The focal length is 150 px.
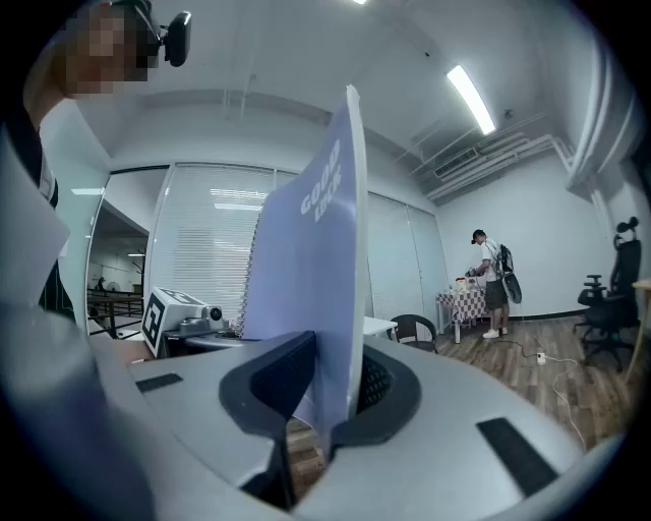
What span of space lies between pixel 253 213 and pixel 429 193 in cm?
333.3

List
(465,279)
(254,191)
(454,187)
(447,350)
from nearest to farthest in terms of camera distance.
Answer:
1. (254,191)
2. (447,350)
3. (465,279)
4. (454,187)

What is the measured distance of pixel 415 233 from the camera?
2.387m

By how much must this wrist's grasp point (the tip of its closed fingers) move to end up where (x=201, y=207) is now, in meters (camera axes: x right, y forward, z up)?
(-1.121, 1.032, 0.496)

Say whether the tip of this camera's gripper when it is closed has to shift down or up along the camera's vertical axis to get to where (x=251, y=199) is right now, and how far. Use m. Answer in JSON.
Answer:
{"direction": "up", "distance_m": 0.595}

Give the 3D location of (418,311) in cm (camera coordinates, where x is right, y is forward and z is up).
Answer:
(141.1, 205.9, -85.6)

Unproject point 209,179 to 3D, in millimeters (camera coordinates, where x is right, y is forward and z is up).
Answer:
(-1147, 1200, 748)

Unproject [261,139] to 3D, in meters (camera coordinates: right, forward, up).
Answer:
(-0.761, 1.491, 1.378)

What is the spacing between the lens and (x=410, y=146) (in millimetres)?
2211

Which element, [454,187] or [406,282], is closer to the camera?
[406,282]

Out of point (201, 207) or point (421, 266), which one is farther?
point (421, 266)

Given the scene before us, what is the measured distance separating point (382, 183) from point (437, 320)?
8.364 feet

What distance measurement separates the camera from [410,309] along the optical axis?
198.7cm

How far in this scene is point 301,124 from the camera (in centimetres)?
179.1

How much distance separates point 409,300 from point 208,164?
298.0 centimetres

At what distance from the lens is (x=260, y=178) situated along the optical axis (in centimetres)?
143.5

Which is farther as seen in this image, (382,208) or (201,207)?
(382,208)

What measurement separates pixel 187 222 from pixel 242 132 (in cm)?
123.1

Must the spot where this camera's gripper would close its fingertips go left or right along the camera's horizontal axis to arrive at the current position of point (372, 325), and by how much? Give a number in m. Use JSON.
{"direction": "right", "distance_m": 0.363}

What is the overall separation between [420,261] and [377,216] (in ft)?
3.557

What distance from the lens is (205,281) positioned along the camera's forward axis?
1.060 m

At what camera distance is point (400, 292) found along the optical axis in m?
1.952

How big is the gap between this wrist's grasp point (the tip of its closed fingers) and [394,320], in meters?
1.890

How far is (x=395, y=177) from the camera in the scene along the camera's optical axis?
2445mm

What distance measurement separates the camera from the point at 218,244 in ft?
3.801

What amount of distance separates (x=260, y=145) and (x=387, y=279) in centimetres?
224.6

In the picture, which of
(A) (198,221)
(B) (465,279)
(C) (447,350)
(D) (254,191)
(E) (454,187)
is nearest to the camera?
(A) (198,221)
